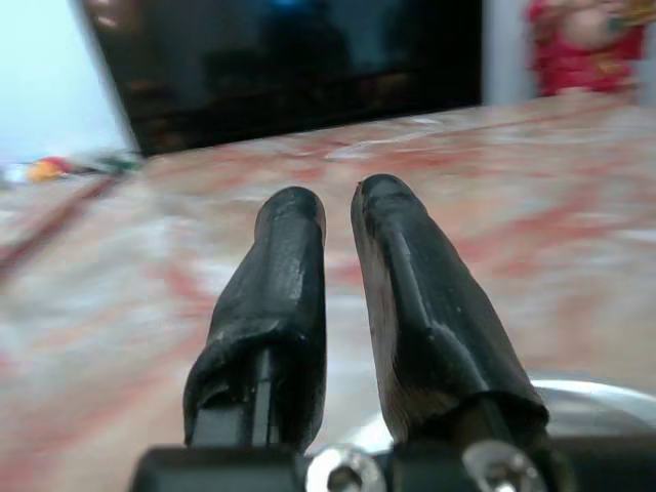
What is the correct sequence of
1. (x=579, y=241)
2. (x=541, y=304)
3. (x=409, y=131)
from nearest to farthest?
(x=541, y=304) → (x=579, y=241) → (x=409, y=131)

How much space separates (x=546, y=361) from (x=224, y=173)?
64.5 cm

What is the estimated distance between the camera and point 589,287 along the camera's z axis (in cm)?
30.1

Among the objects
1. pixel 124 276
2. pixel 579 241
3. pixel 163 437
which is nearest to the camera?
pixel 163 437

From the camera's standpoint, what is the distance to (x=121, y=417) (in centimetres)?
25.9

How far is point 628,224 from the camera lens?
0.363 m

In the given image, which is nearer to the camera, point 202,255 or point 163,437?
point 163,437

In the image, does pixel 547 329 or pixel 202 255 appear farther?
pixel 202 255

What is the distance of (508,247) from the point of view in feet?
1.194

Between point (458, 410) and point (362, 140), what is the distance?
76.6 cm

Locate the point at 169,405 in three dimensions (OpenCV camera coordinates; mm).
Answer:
(-101, 104, 262)

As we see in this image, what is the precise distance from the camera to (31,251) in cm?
53.9

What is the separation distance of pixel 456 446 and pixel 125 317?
1.175ft

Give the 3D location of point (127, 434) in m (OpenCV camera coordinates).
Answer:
(-0.121, 0.116, 0.247)

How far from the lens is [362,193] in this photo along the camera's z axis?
0.096 metres

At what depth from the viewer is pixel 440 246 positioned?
0.074m

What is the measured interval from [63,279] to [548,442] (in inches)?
20.02

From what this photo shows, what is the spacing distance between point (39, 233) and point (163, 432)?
0.579m

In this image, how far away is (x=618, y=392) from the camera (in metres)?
0.203

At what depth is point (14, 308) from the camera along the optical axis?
0.411m

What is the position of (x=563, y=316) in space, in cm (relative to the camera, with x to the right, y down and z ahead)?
(16.1, 5.0, 27.9)

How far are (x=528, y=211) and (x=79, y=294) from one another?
0.462 m

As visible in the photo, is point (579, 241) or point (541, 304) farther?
point (579, 241)
